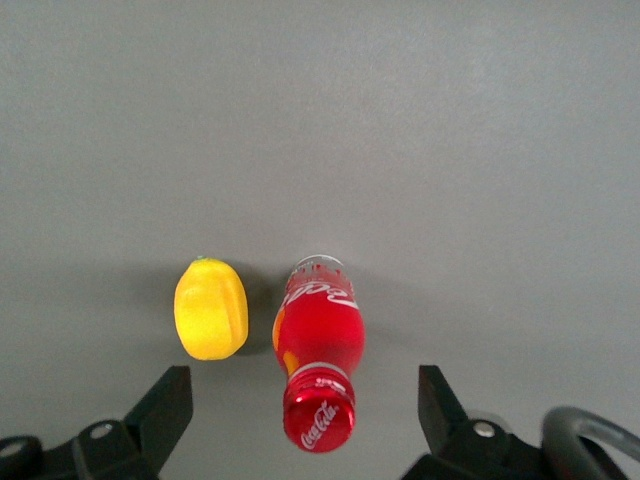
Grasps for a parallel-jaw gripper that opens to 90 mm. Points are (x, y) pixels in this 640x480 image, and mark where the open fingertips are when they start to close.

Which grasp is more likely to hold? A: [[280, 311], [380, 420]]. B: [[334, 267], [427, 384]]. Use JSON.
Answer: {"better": "A", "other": "misses"}

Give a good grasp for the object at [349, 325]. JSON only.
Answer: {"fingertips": [[258, 364], [375, 357]]}

